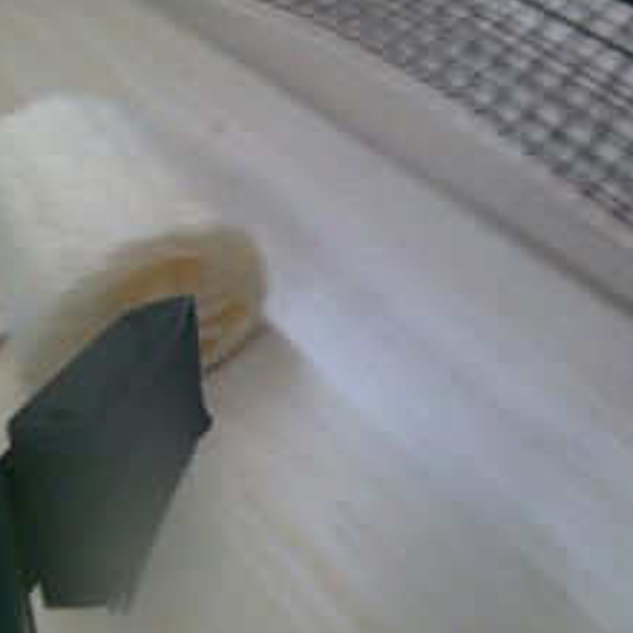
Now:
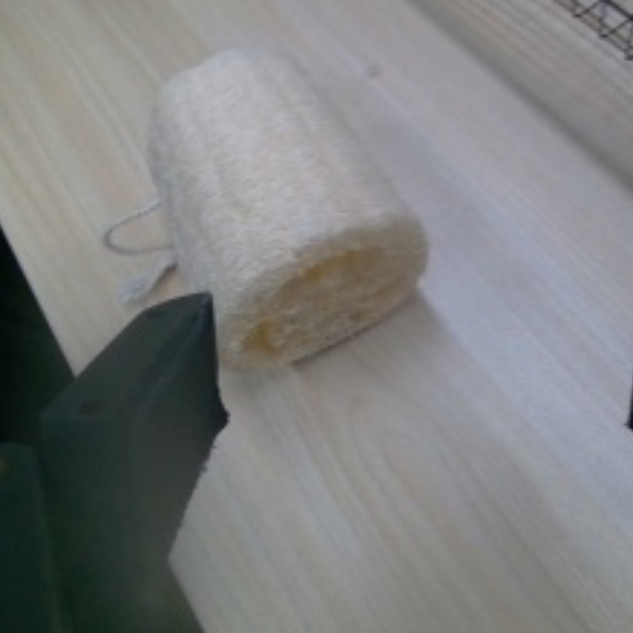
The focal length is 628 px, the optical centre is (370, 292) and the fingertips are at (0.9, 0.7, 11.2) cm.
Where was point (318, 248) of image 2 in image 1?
[134, 254]
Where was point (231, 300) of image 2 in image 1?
[41, 317]
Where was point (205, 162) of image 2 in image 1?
[17, 190]
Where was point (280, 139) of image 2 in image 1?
[97, 162]
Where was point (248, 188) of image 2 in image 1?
[60, 206]
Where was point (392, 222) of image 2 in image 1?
[216, 230]
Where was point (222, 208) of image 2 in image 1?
[33, 229]
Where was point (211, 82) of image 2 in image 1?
[28, 121]
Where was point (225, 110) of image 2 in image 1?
[41, 142]
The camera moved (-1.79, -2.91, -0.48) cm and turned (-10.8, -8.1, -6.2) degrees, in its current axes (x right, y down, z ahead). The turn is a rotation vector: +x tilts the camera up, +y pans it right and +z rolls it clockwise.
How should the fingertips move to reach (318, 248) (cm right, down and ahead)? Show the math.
In image 1: (134, 254)
Lens distortion: small
Corrected for the turn = (134, 254) rotated by (10.8, 8.1, 6.2) degrees = (237, 116)
Shift in y = 116 - 248 = -132 px
Pixels from centre = 116 - 292 = -176 px
Depth = (focal length * move down - pixels from centre * move ahead) / shift = (628 * (-2.91) - (-176) * (-0.48)) / (-132) = (-1827.48 - 84.48) / (-132) = -1911.96 / (-132) = 14.5 cm
Right of the camera = (x - centre x) * depth / focal length = (318 - 370) * 14.5 / 628 = -1.2 cm
Down from the camera = (y - centre y) * depth / focal length = (248 - 292) * 14.5 / 628 = -1.0 cm
From the fingertips = (right, down, depth) - fingertips = (-1.2, -1.0, 14.5) - (0.9, 0.7, 11.2) = (-2.1, -1.7, 3.3) cm
Would the fingertips close on that exact spot? no
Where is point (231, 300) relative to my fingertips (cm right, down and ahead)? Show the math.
In image 1: (41, 317)
Lens distortion: small
Corrected for the turn = (41, 317) rotated by (10.8, 8.1, 6.2) degrees = (149, 170)
Shift in y = 170 - 300 = -130 px
Pixels from centre = 170 - 292 = -122 px
Depth = (focal length * move down - pixels from centre * move ahead) / shift = (628 * (-2.91) - (-122) * (-0.48)) / (-130) = (-1827.48 - 58.56) / (-130) = -1886.04 / (-130) = 14.5 cm
Right of the camera = (x - centre x) * depth / focal length = (231 - 370) * 14.5 / 628 = -3.2 cm
Down from the camera = (y - centre y) * depth / focal length = (300 - 292) * 14.5 / 628 = 0.2 cm
From the fingertips = (right, down, depth) - fingertips = (-3.2, 0.2, 14.5) - (0.9, 0.7, 11.2) = (-4.1, -0.5, 3.3) cm
Would the fingertips close on that exact spot? no
